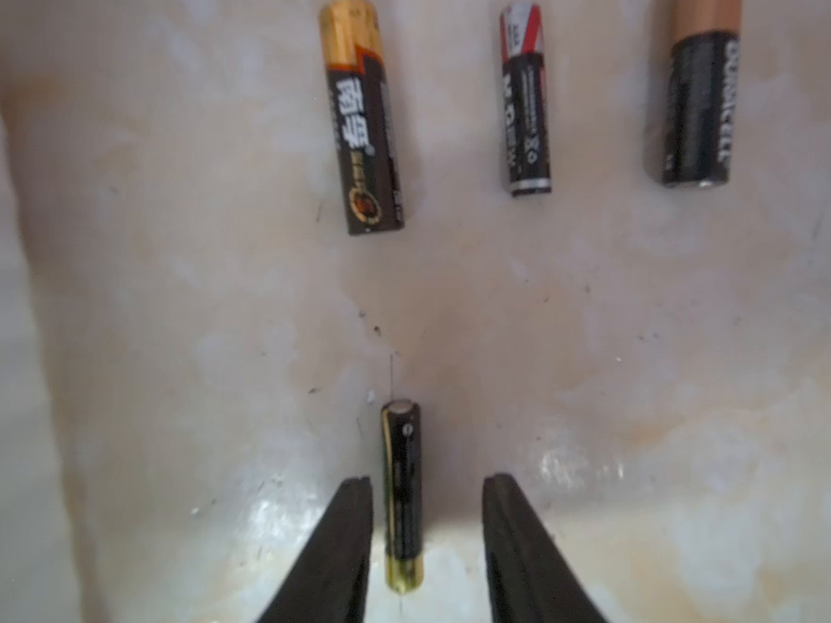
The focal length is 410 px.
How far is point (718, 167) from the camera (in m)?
0.099
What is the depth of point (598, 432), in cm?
11.3
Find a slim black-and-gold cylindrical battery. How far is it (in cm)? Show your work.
Location: (400, 413)
Edge pixels: (400, 399), (404, 592)
Size in pixels = √((404 - 400)² + (592 - 399)²) = 193 px
Real size ≈ 4.7 cm
Depth = focal length · real size / size in pixels = 410 · 4.7 / 193 = 10.0 cm
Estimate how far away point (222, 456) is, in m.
0.110
